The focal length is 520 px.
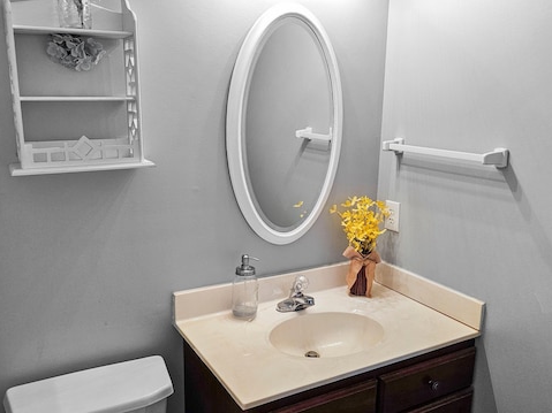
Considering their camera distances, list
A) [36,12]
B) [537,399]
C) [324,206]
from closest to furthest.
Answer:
1. [36,12]
2. [537,399]
3. [324,206]

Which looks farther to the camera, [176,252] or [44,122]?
[176,252]

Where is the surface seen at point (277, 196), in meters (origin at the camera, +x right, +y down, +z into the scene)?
(0.00, -0.03, 1.75)

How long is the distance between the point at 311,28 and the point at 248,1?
24 cm

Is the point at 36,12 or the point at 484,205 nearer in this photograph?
the point at 36,12

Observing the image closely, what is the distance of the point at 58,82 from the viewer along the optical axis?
1342 mm

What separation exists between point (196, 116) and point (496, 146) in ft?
2.86

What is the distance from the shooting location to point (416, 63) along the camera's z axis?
5.74 feet

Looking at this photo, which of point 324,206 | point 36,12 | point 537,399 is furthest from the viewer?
point 324,206

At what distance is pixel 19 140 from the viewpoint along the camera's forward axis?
1237 mm

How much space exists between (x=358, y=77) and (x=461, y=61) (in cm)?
36

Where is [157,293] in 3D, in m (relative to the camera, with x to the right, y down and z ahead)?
(-0.36, 0.27, 1.59)

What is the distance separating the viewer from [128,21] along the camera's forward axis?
133 centimetres

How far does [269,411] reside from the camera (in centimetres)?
126

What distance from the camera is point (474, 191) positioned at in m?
1.59

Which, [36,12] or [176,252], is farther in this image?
[176,252]

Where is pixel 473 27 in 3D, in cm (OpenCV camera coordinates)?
(57, -53, 155)

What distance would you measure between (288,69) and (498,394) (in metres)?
1.19

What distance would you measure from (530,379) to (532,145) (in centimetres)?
65

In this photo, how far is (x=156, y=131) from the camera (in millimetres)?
1493

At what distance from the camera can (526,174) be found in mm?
1451

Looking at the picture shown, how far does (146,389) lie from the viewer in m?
1.40

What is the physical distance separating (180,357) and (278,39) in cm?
106
